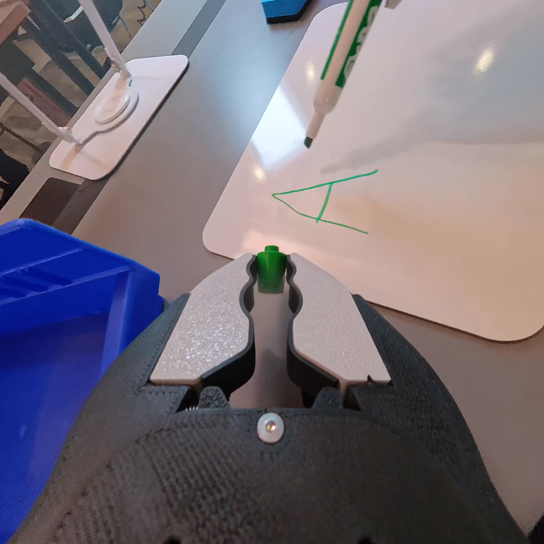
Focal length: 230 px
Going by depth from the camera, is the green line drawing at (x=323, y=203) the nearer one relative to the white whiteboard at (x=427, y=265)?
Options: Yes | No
No
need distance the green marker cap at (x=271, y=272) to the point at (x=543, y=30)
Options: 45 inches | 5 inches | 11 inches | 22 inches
11 inches
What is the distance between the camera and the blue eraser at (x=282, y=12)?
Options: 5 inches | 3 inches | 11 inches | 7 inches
11 inches
